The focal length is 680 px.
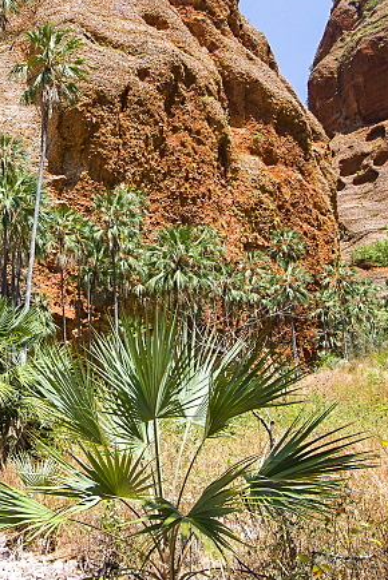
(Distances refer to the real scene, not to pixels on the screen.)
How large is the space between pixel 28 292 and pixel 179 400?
18.4 metres

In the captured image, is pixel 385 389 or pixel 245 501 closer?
pixel 245 501

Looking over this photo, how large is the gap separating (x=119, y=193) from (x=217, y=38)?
1787cm

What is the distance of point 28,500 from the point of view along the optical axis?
4.21 metres

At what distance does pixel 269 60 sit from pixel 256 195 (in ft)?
47.2

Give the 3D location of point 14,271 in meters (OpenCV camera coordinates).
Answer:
(-7.85, -0.81, 28.91)

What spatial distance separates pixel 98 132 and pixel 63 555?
30058 mm

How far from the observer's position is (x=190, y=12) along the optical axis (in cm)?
4446

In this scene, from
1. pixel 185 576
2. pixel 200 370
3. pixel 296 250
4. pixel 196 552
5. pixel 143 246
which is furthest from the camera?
pixel 296 250

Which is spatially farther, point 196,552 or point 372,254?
point 372,254

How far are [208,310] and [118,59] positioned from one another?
48.8 ft

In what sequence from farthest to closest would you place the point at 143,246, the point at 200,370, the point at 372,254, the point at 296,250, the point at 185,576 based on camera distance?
1. the point at 372,254
2. the point at 296,250
3. the point at 143,246
4. the point at 200,370
5. the point at 185,576

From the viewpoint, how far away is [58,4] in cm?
3758

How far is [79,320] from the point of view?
34.7m

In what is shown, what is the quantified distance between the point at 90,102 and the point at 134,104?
3087 millimetres

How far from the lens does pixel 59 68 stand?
22.2 metres

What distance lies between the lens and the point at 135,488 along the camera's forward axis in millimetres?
3937

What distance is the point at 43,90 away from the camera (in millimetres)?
21751

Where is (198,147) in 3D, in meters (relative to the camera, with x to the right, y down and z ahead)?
(0.24, -8.61, 40.37)

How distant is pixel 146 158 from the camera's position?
1471 inches

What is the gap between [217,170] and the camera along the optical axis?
137 feet

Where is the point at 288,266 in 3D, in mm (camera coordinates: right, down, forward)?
(5600, -1612, 42893)

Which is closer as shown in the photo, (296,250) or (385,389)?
(385,389)
